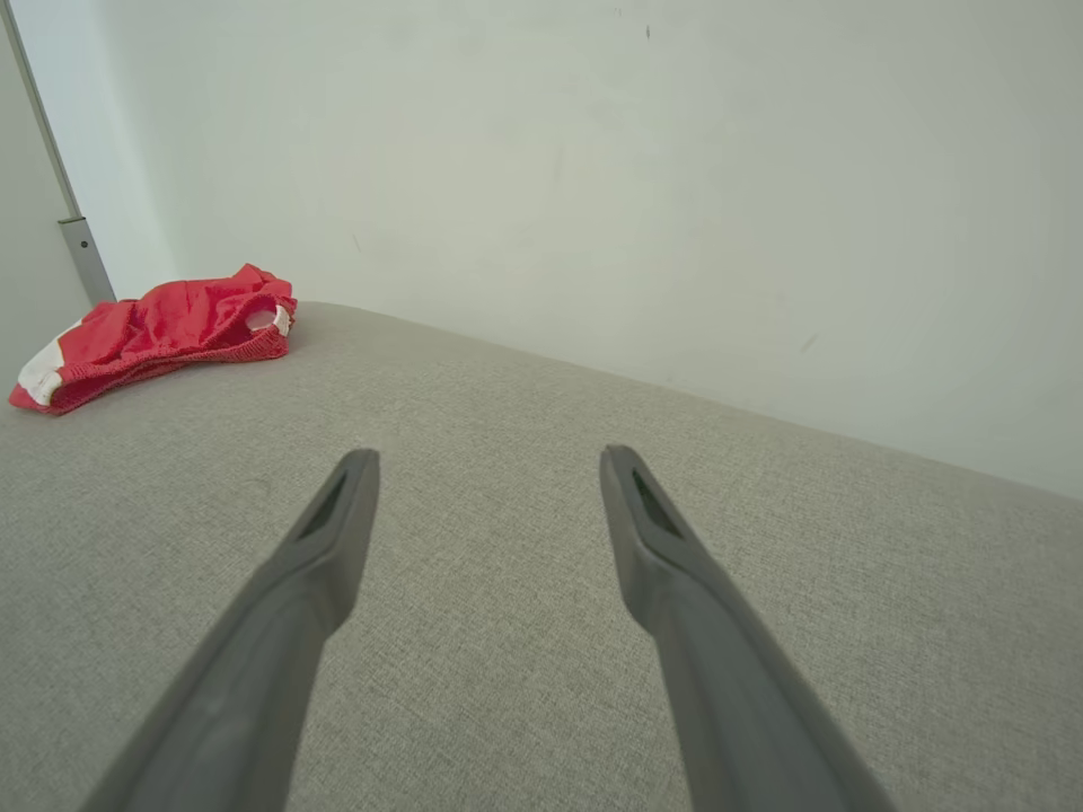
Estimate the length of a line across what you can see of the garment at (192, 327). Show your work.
True size ≈ 22.5 cm
Opposite edges: (19, 373), (295, 301)
Size in the image = √((295 − 19)² + (373 − 301)²) = 285 px
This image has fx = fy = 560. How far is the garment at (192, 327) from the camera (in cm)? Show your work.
Distance from the camera = focal length × true size ÷ size in the image = 560 × 22.5 ÷ 285 = 44.2 cm
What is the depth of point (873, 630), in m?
0.214
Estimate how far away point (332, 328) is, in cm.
51.4
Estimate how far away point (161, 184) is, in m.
0.964
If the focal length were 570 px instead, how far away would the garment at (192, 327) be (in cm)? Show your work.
Distance from the camera = focal length × true size ÷ size in the image = 570 × 22.5 ÷ 285 = 45.0 cm
